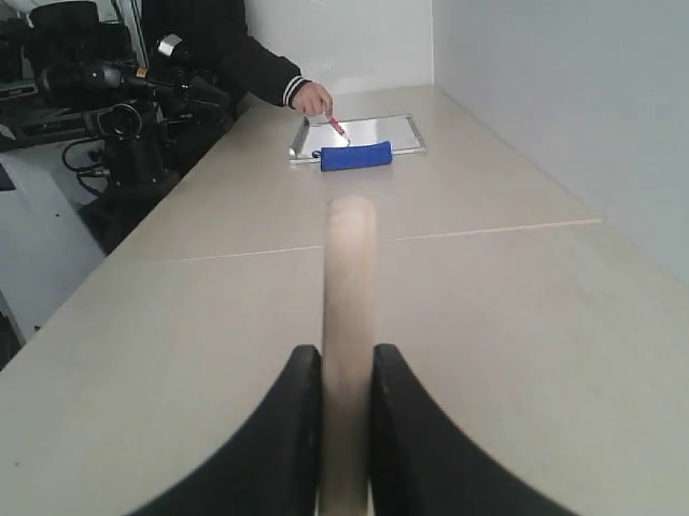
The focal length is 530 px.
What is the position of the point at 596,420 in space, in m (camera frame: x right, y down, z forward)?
(0.192, 0.139, 0.404)

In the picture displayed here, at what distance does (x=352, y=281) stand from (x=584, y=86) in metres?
0.772

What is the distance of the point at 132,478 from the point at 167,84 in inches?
30.34

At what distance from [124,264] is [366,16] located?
1467 millimetres

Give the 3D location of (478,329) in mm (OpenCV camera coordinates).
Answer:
(135, 91, 526)

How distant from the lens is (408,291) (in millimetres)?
608

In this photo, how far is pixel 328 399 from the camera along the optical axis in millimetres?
100

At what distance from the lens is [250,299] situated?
2.069 feet

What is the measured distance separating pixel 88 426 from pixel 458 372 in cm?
32.2

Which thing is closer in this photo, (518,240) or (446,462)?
(446,462)

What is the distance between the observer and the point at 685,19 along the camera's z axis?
0.522 metres

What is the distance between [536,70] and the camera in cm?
93.7

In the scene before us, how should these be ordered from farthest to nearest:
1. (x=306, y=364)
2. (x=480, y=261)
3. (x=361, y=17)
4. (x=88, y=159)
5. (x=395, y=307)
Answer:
1. (x=361, y=17)
2. (x=88, y=159)
3. (x=480, y=261)
4. (x=395, y=307)
5. (x=306, y=364)

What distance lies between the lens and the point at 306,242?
77.0cm

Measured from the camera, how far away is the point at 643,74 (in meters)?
0.605

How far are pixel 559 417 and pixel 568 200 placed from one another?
0.480 metres

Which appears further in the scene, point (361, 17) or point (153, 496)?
point (361, 17)

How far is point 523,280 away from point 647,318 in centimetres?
12.9

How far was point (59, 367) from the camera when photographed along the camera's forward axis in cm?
54.4

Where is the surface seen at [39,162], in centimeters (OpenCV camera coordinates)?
(-69.6, -17.2, 123.0)

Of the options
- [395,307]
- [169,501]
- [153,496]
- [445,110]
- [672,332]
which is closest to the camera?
[169,501]

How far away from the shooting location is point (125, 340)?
578 mm

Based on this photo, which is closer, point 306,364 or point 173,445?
point 306,364
